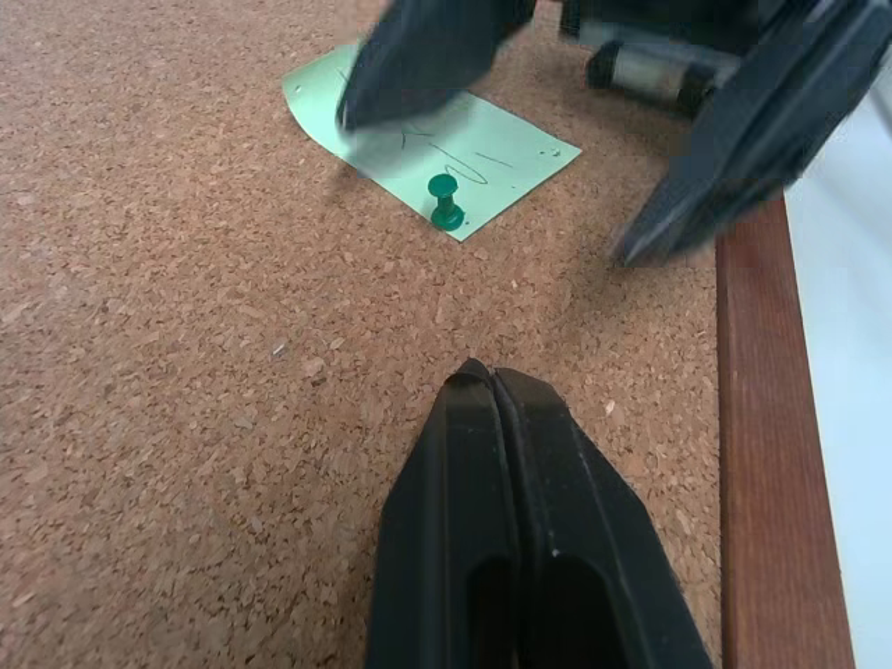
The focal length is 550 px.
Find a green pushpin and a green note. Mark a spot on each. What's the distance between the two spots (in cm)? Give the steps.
Green pushpin: at (448, 216), depth: about 13.2 cm
Green note: at (499, 156), depth: about 15.2 cm
Difference across the image: about 2.6 cm
Depth difference = 15.2 - 13.2 = 2.0 cm
Straight-line distance = sqrt(difference across the image^2 + depth difference^2) = sqrt(2.6^2 + 2.0^2) = 3.3 cm
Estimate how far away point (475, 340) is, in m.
0.114
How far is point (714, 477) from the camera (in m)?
0.099
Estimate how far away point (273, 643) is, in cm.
7.9
